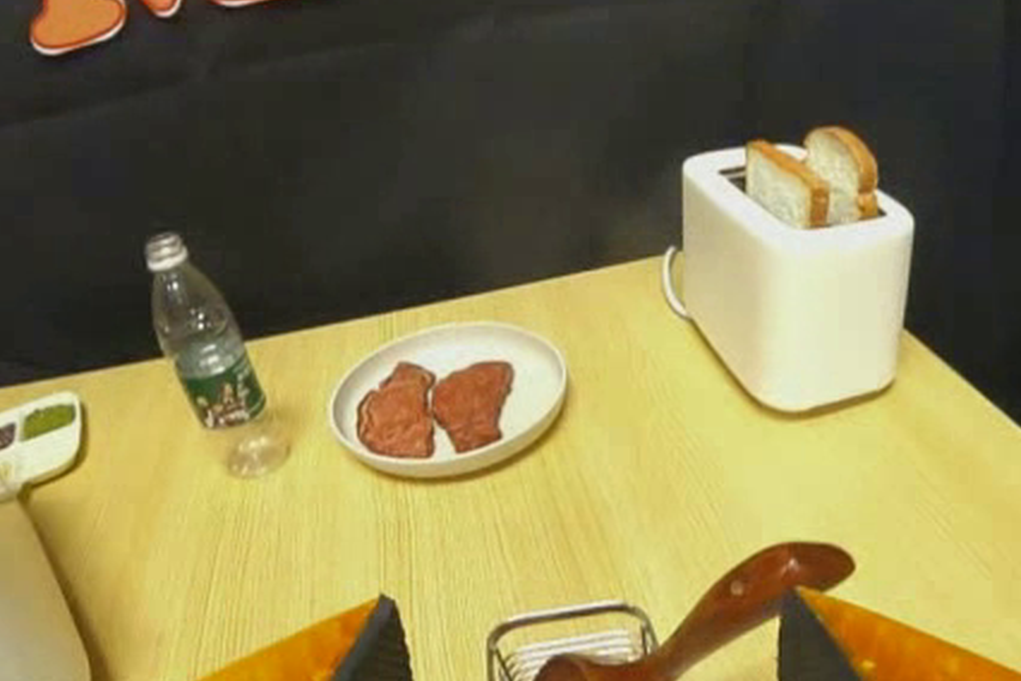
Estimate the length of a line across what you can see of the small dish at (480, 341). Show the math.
True size ≈ 20.1 cm
Edge pixels: (330, 425), (565, 378)
Apparent size = √((565 - 330)² + (425 - 378)²) = 240 px
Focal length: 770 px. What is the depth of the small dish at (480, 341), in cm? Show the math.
Distance from the camera = focal length · true size / apparent size = 770 · 20.1 / 240 = 64.5 cm
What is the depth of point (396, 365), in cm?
66.6
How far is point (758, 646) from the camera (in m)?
0.354
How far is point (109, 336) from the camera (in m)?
0.792
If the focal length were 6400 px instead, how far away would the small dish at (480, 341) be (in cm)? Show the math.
Distance from the camera = focal length · true size / apparent size = 6400 · 20.1 / 240 = 536.0 cm
